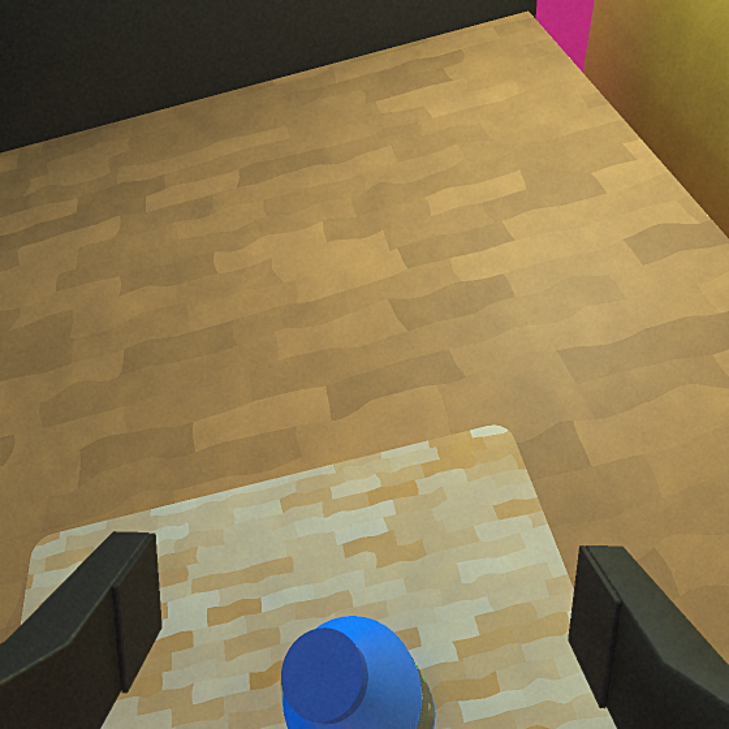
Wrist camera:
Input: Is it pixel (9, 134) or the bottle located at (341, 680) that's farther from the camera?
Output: pixel (9, 134)
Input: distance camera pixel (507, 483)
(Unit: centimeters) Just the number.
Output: 43.5
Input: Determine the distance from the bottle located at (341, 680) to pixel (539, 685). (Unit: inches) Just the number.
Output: 8.4
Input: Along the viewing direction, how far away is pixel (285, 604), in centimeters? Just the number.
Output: 40.9
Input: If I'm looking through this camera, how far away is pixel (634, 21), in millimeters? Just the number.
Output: 770
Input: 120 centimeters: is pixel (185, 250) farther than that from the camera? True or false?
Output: false
